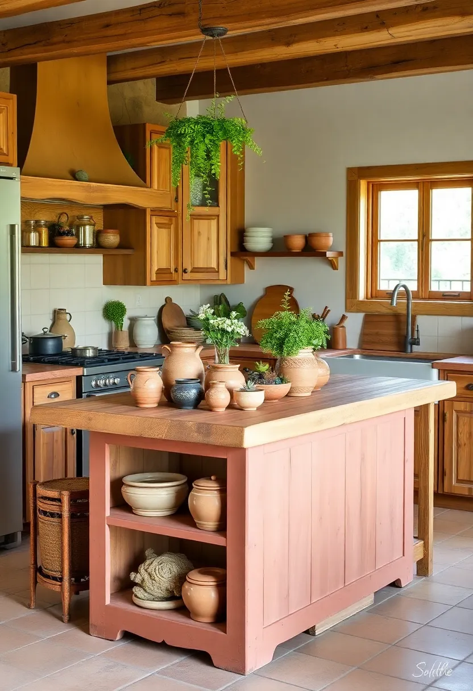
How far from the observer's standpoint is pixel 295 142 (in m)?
7.06

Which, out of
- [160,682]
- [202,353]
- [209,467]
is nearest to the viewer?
[160,682]

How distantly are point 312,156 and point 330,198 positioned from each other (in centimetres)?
36

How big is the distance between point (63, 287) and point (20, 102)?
1.32m

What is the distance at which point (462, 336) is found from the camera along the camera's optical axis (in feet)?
21.2

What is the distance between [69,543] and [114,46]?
111 inches

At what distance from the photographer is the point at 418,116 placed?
648 cm

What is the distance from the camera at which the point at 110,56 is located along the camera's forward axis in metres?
6.34

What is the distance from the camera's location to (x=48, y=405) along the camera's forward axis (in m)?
3.79

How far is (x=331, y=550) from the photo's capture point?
3852 mm

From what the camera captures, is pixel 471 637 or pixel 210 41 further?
pixel 210 41

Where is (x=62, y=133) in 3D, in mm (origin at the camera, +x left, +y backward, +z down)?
(1142, -5844, -1388)

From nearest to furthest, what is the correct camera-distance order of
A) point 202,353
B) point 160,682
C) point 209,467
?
point 160,682 < point 209,467 < point 202,353

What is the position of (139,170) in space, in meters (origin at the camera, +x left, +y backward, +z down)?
(0.71, -6.56, -1.29)

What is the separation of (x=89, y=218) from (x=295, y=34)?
2.02m

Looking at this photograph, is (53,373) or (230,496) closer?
(230,496)

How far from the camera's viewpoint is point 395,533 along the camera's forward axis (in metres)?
4.36

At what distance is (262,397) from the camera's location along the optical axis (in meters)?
3.65

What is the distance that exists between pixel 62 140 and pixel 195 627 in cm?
352

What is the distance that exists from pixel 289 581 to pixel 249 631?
306mm

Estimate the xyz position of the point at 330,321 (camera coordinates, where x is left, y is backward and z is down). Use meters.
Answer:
(-0.74, -7.07, -0.19)

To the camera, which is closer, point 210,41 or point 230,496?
point 230,496

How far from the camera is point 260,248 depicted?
717 cm
